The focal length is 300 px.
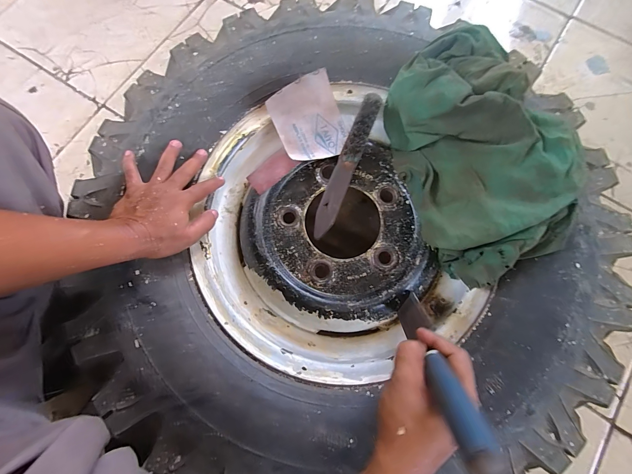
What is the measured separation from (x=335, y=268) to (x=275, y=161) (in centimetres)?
19.0

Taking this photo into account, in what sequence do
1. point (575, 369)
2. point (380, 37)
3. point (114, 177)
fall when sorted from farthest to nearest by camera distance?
1. point (380, 37)
2. point (114, 177)
3. point (575, 369)

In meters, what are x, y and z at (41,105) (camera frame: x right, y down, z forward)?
(-0.635, -0.304, 0.688)

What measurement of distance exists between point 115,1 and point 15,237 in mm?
832

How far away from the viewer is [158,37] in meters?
0.730

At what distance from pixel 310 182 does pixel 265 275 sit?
0.528 ft

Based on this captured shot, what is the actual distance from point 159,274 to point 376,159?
355 millimetres

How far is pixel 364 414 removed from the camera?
0.352m

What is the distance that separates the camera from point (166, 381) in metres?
0.348

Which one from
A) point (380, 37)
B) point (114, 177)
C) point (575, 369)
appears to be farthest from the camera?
point (380, 37)

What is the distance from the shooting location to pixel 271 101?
433 millimetres

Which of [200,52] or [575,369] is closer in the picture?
[575,369]

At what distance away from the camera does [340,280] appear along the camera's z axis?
1.424ft

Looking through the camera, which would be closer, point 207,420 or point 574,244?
point 207,420

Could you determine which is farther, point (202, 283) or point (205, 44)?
point (205, 44)

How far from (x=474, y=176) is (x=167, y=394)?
1.556 ft

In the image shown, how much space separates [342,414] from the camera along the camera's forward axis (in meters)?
0.353

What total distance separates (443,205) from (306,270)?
0.215 metres

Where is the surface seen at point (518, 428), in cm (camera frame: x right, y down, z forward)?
(22.8, 21.6, 33.5)

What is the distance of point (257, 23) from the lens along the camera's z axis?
48.4cm

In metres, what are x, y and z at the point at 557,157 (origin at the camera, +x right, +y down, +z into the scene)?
(0.299, -0.099, 0.369)

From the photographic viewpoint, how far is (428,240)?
410 millimetres

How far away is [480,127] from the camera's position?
0.389m
